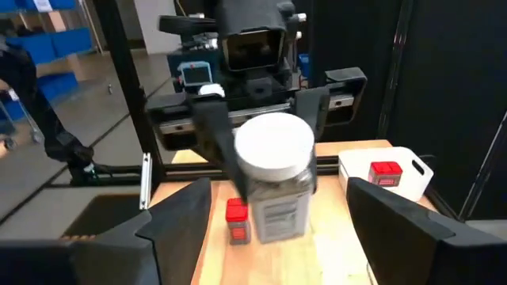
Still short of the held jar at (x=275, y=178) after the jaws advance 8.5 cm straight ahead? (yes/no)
No
